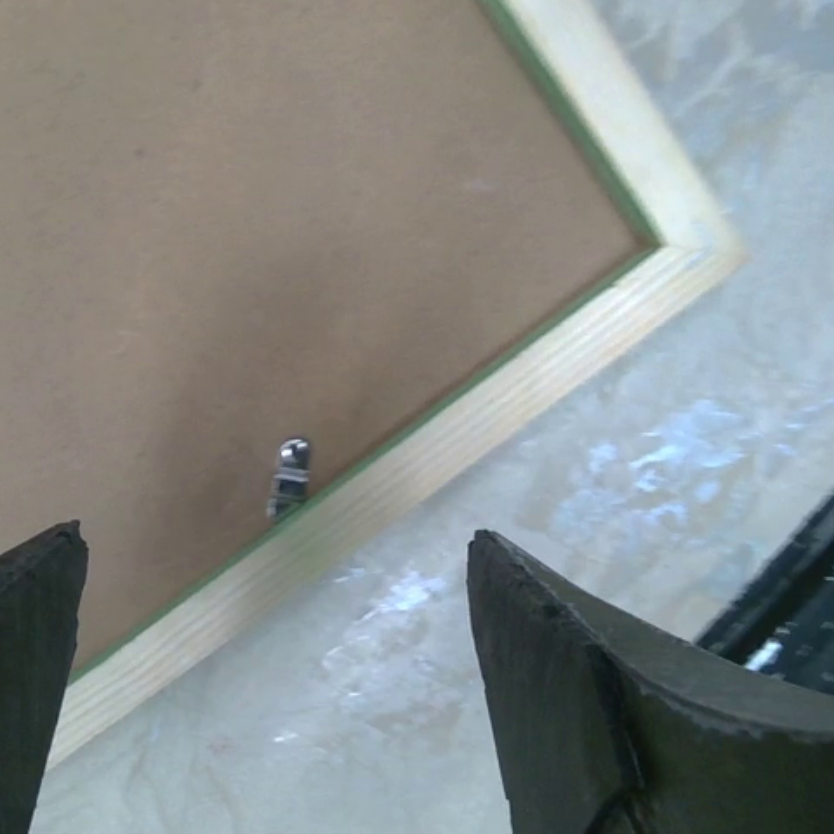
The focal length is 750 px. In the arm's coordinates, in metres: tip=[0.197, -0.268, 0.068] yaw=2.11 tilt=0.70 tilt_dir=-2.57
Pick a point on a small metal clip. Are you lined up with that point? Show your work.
Small metal clip: at (291, 475)
Where the gripper would land, going straight down: (288, 497)
Offset right in the picture ~ 0.000 m
Offset up in the picture ~ 0.006 m
Picture right, in the arm's axes = (cos(yaw), sin(yaw)) = (cos(2.11), sin(2.11)) = (-0.513, 0.858)
Picture up, in the arm's axes = (-sin(yaw), cos(yaw)) = (-0.858, -0.513)
Move = offset right * picture right + offset up * picture up = 0.000 * (-0.513, 0.858) + 0.006 * (-0.858, -0.513) = (-0.005, -0.003) m
Target = tip + move = (0.197, -0.268) + (-0.005, -0.003) = (0.192, -0.271) m
Distance to move = sqrt((-0.005)**2 + (-0.003)**2) = 0.006 m
Lined up (within 0.02 m)? 0.006 < 0.02, so yes
